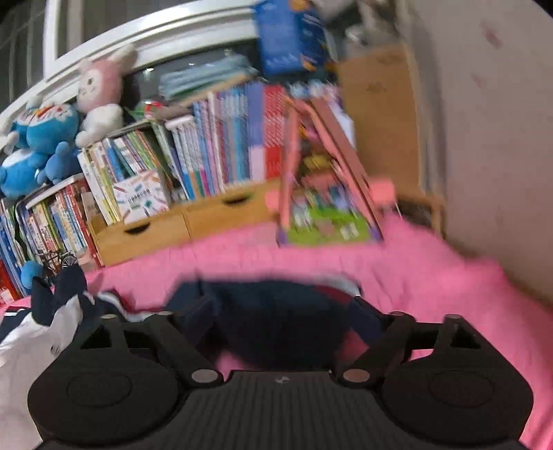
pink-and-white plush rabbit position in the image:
x=100, y=90
